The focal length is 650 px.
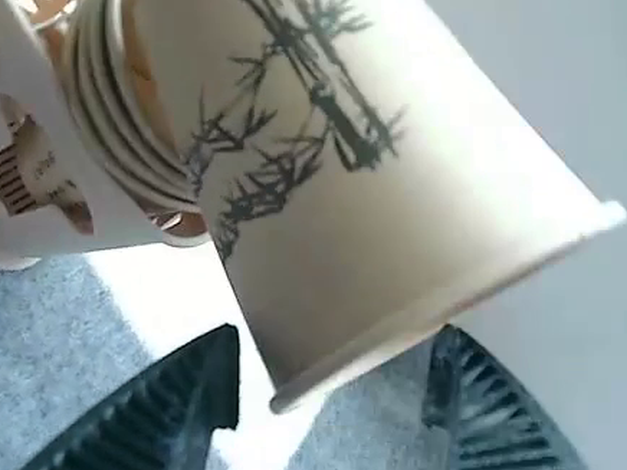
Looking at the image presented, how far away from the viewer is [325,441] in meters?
0.423

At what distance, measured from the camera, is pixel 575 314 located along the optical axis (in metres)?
0.434

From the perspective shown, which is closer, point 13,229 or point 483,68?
point 13,229

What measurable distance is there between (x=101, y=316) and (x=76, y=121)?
0.180 metres

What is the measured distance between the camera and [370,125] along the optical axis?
0.344 ft

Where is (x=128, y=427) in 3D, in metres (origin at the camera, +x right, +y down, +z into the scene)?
(-0.028, 0.029, 0.096)

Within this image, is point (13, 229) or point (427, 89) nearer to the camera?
point (427, 89)

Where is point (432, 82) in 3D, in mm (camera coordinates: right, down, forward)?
(20, -26, 109)

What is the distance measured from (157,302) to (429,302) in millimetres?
275

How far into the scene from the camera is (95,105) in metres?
0.159

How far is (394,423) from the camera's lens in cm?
47.0

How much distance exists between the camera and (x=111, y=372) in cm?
32.7

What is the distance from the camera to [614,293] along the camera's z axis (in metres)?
0.405

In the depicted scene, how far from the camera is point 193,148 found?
12.8 cm

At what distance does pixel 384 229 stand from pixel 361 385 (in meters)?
0.368

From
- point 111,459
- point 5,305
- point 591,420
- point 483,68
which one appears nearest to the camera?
point 111,459

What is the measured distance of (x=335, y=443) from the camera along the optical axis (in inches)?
16.91

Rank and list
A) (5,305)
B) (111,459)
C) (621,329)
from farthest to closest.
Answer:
1. (621,329)
2. (5,305)
3. (111,459)

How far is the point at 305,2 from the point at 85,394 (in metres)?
0.260

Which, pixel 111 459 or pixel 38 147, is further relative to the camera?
pixel 38 147

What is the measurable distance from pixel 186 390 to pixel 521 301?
38.8 cm

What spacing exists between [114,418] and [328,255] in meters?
0.041

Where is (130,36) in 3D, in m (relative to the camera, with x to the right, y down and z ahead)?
(-0.043, -0.046, 0.148)
